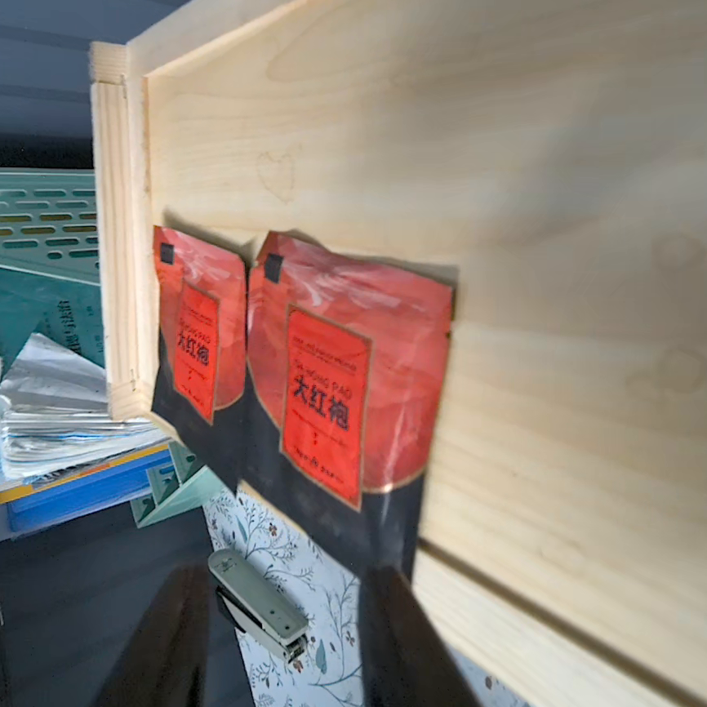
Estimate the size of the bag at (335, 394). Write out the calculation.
Real span ~ 8.6 cm
Edge pixels: (312, 537), (358, 260)
Span in the image = sqrt((358 - 312)**2 + (537 - 260)**2) = 281 px
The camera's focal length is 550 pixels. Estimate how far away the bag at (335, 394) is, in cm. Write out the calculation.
Distance from the camera = focal length * real span / span in the image = 550 * 8.6 / 281 = 16.8 cm
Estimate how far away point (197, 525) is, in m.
0.758
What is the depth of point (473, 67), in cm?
12.5
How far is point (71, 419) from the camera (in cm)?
38.7
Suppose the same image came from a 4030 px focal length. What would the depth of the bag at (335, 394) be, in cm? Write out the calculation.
Distance from the camera = focal length * real span / span in the image = 4030 * 8.6 / 281 = 123.3 cm
